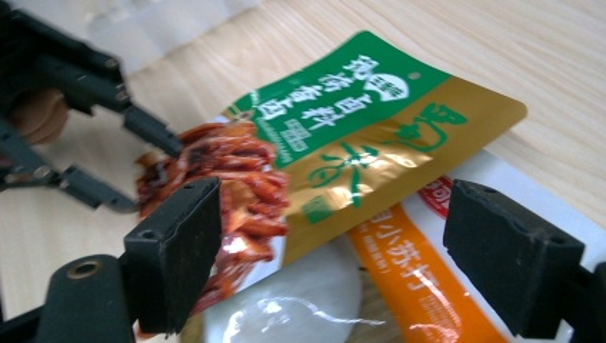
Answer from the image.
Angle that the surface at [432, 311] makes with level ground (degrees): 21
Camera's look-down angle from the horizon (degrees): 61
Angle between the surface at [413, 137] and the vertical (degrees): 74
